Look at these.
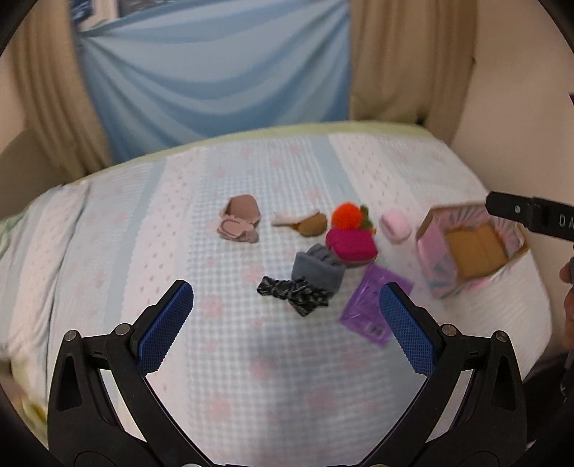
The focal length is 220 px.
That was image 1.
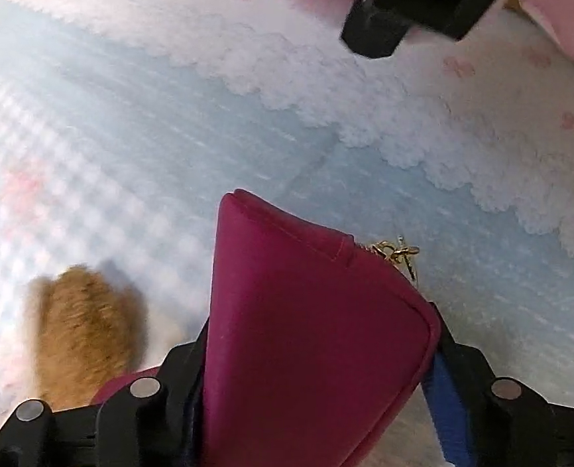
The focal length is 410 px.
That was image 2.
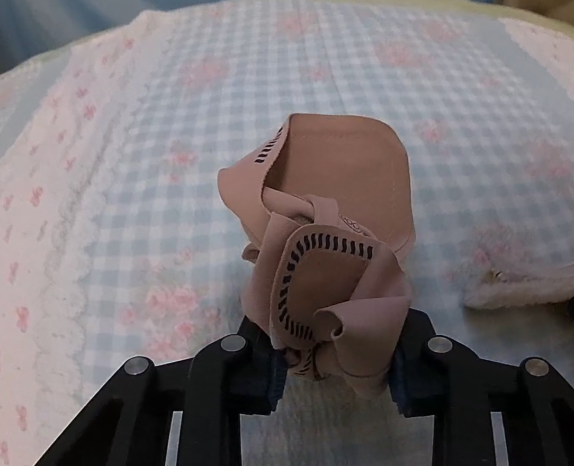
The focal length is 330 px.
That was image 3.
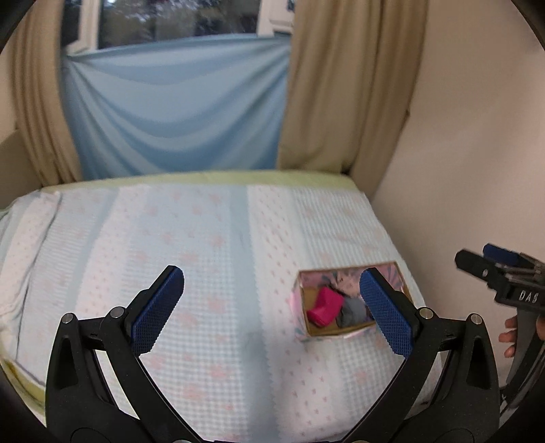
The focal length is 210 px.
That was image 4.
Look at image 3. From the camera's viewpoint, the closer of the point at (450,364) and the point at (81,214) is the point at (450,364).
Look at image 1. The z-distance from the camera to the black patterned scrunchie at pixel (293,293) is 37.9 centimetres.
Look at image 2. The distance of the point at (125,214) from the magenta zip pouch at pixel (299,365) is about 8.3 centimetres.
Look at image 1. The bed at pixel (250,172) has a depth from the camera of 71.8 centimetres.
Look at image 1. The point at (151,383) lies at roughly 28.3 centimetres from the camera.
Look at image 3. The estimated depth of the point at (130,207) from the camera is 15.4 centimetres.
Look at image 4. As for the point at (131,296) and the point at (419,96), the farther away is the point at (419,96).
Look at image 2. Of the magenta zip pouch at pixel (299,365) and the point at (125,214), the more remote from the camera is the point at (125,214).
